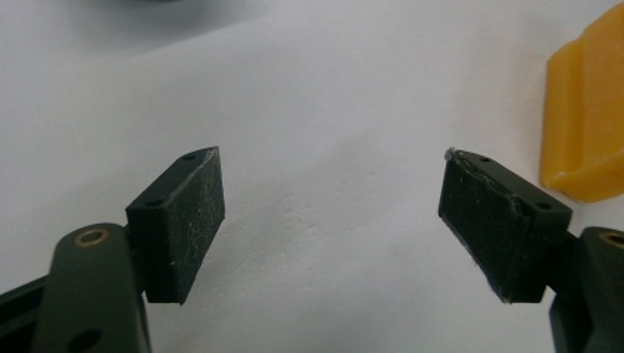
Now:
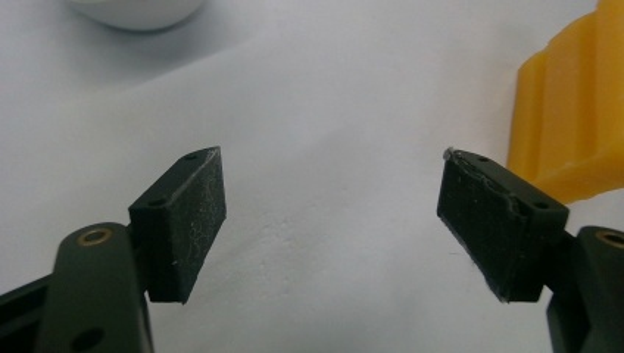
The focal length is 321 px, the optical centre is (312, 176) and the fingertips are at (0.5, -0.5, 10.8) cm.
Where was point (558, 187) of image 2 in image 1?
[605, 178]
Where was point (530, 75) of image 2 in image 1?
[563, 65]
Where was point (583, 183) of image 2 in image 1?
out of view
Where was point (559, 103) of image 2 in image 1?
[608, 88]
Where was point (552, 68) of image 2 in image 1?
[591, 56]
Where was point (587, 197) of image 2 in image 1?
out of view
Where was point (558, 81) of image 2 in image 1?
[604, 66]
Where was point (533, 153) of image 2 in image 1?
[574, 143]
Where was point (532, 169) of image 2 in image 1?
[573, 159]
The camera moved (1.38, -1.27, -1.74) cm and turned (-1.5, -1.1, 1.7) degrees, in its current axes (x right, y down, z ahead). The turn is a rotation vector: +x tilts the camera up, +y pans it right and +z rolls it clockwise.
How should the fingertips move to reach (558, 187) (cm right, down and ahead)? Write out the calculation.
Match in image 1: (605, 178)
Lens distortion: small
Without the rotation = (605, 178) rotated by (1.5, 1.1, -1.7) degrees = (616, 161)
Parallax in x = 616 - 558 = 58 px
Pixels from centre = 616 - 312 = 304 px
Depth = (focal length * move right - pixels from centre * move ahead) / parallax = (321 * 1.38 - 304 * (-1.74)) / 58 = (442.98 - (-528.96)) / 58 = 971.94 / 58 = 16.8 cm
Right of the camera ~ 13.1 cm
Down from the camera ~ 0.6 cm
Offset = (right, down, depth) - fingertips = (13.1, 0.6, 16.8) - (0.5, -0.5, 10.8) = (12.6, 1.1, 6.0) cm
Would closing now pinch that exact spot? no
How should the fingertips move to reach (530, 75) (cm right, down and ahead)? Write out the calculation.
Match in image 1: (563, 65)
Lens distortion: small
Without the rotation = (563, 65) rotated by (1.5, 1.1, -1.7) degrees = (572, 46)
Parallax in x = 572 - 530 = 42 px
Pixels from centre = 572 - 312 = 260 px
Depth = (focal length * move right - pixels from centre * move ahead) / parallax = (321 * 1.38 - 260 * (-1.74)) / 42 = (442.98 - (-452.4)) / 42 = 895.38 / 42 = 21.3 cm
Right of the camera ~ 14.7 cm
Down from the camera ~ -6.8 cm
Offset = (right, down, depth) - fingertips = (14.7, -6.8, 21.3) - (0.5, -0.5, 10.8) = (14.2, -6.3, 10.5) cm
Would closing now pinch that exact spot? no
